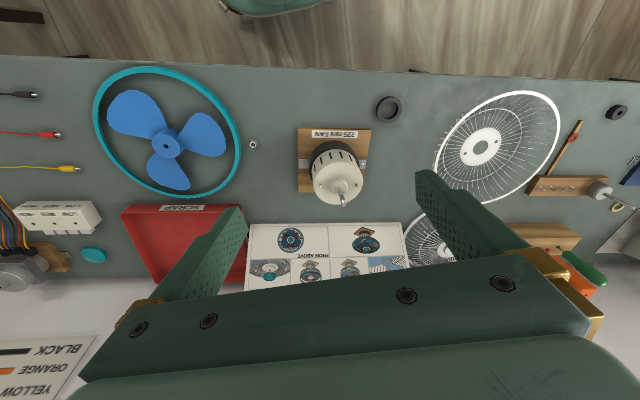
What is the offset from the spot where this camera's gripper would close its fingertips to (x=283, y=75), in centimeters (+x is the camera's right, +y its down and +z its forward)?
(-7.3, -24.0, 30.5)

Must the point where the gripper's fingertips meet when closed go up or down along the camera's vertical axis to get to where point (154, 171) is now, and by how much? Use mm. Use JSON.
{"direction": "up", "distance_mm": 65}

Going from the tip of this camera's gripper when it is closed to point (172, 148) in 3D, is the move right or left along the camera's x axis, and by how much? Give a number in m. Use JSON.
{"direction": "left", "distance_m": 0.302}

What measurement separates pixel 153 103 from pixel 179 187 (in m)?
0.182

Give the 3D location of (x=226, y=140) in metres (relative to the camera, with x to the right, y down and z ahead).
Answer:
(-0.203, -0.129, 0.519)

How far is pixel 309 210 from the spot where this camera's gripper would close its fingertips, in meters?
0.489

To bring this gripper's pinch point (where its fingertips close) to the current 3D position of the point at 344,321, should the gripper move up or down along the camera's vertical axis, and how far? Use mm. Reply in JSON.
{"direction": "down", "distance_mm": 25}

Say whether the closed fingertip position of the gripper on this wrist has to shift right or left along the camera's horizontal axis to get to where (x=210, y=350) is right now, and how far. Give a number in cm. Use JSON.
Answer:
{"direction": "left", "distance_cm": 2.9}

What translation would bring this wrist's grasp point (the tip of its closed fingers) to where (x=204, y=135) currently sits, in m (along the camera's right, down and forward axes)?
(-0.241, -0.135, 0.339)

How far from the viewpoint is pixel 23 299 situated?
66.6 centimetres

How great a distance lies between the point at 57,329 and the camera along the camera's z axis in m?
0.604

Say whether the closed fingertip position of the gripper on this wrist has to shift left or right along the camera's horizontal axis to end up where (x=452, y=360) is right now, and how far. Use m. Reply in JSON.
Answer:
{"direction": "right", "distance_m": 0.020}

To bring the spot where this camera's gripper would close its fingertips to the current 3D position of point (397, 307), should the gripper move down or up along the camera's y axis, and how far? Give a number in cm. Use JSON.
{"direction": "down", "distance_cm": 2.2}

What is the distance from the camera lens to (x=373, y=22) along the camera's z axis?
3.529 ft

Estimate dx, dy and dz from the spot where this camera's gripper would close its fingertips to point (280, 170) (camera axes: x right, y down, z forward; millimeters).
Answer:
(-97, -72, 416)

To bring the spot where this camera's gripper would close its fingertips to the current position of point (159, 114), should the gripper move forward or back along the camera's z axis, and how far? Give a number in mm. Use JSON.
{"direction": "forward", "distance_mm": 318}

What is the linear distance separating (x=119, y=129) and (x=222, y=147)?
189 millimetres

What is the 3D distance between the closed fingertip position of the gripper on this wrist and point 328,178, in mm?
315

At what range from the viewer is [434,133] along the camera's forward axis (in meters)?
0.545

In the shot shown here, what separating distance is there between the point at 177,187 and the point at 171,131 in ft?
0.432
